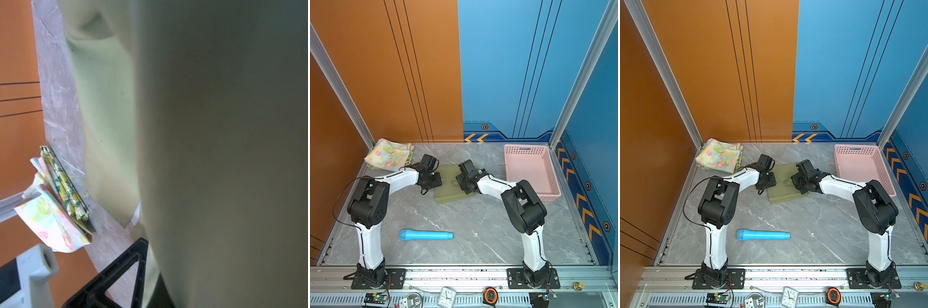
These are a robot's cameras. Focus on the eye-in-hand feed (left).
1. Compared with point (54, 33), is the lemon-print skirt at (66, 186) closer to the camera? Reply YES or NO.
NO
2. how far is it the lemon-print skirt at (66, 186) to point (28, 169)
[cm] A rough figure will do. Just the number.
25
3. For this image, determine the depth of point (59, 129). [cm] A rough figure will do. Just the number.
34
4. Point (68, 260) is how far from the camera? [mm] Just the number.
583
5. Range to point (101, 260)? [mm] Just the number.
462
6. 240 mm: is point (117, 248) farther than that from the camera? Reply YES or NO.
YES
